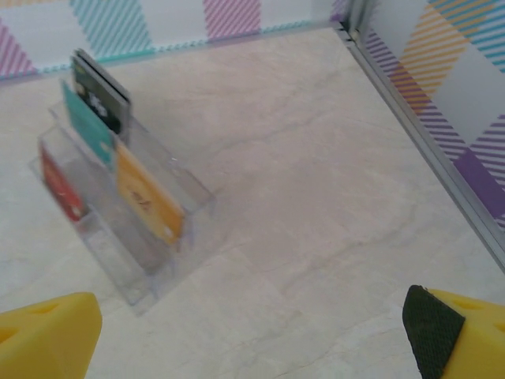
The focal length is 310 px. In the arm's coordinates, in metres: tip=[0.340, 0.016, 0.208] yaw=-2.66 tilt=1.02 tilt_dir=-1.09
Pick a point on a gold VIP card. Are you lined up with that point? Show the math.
Gold VIP card: pixel (139, 189)
Spot straight below the gripper: (252, 358)
Offset right in the image: about -0.090 m
Offset up in the image: about 0.113 m
Image right, in the arm's axes = (cos(yaw), sin(yaw)) = (cos(-2.66), sin(-2.66)) = (-0.886, -0.463)
Image up, in the arm's axes = (-sin(yaw), cos(yaw)) = (0.463, -0.886)
Move = offset right * image right + offset up * image up = -0.090 * (-0.886, -0.463) + 0.113 * (0.463, -0.886) = (0.132, -0.058) m
Target = tip + move = (0.340, 0.016) + (0.132, -0.058) = (0.472, -0.042) m
Length of the move = sqrt(0.132^2 + (-0.058)^2) = 0.144 m
Lined up (within 0.02 m)? 0.144 >= 0.02, so no
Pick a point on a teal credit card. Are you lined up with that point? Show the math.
Teal credit card: pixel (91, 129)
Spot straight below the gripper: (252, 358)
Offset right in the image: about -0.147 m
Offset up in the image: about 0.181 m
Image right, in the arm's axes = (cos(yaw), sin(yaw)) = (cos(-2.66), sin(-2.66)) = (-0.886, -0.463)
Image up, in the arm's axes = (-sin(yaw), cos(yaw)) = (0.463, -0.886)
Move = offset right * image right + offset up * image up = -0.147 * (-0.886, -0.463) + 0.181 * (0.463, -0.886) = (0.214, -0.092) m
Target = tip + move = (0.340, 0.016) + (0.214, -0.092) = (0.554, -0.076) m
Length of the move = sqrt(0.214^2 + (-0.092)^2) = 0.233 m
Lined up (within 0.02 m)? 0.233 >= 0.02, so no
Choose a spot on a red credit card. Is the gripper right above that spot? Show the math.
Red credit card: pixel (72, 204)
Spot straight below the gripper: (252, 358)
Offset right in the image: about -0.172 m
Offset up in the image: about 0.127 m
Image right, in the arm's axes = (cos(yaw), sin(yaw)) = (cos(-2.66), sin(-2.66)) = (-0.886, -0.463)
Image up, in the arm's axes = (-sin(yaw), cos(yaw)) = (0.463, -0.886)
Move = offset right * image right + offset up * image up = -0.172 * (-0.886, -0.463) + 0.127 * (0.463, -0.886) = (0.211, -0.033) m
Target = tip + move = (0.340, 0.016) + (0.211, -0.033) = (0.551, -0.017) m
Length of the move = sqrt(0.211^2 + (-0.033)^2) = 0.214 m
Lined up (within 0.02 m)? 0.214 >= 0.02, so no
